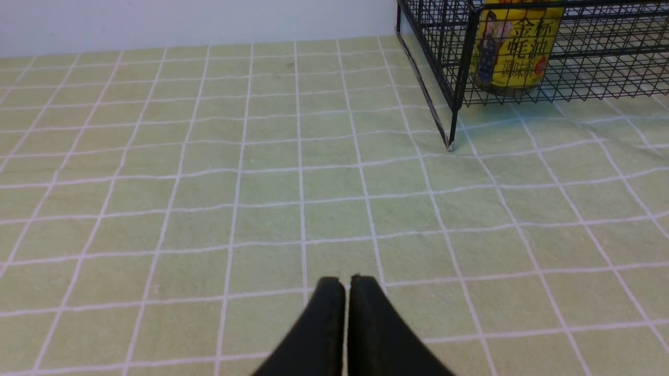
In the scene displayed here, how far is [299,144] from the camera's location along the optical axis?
0.398m

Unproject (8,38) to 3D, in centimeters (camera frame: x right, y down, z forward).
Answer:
(-35.9, -17.0, 51.5)

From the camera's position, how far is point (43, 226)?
12.97 inches

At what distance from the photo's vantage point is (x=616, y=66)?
1.556 ft

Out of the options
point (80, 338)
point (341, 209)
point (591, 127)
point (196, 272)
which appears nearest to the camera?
point (80, 338)

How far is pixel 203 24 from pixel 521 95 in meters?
0.346

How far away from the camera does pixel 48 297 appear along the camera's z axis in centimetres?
28.5

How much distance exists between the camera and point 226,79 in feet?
1.584

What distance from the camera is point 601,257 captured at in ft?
0.989

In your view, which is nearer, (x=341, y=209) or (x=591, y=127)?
(x=341, y=209)

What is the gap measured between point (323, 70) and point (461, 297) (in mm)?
298

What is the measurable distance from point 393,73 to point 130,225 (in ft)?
0.960

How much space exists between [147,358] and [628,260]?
11.56 inches

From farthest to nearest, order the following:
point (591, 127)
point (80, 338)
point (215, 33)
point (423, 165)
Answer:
point (215, 33) > point (591, 127) > point (423, 165) > point (80, 338)

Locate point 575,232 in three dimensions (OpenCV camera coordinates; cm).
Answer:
(16.0, 2.6, 31.8)

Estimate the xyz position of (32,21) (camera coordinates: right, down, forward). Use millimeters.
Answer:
(-327, -185, 507)

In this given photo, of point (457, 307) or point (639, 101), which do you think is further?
point (639, 101)

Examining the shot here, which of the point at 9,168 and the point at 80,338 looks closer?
the point at 80,338

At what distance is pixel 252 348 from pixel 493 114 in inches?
11.58

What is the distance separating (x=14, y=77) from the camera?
0.491 meters

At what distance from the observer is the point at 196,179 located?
1.197 feet

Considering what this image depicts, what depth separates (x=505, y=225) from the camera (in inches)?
12.73

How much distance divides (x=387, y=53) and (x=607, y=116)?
22.6 cm
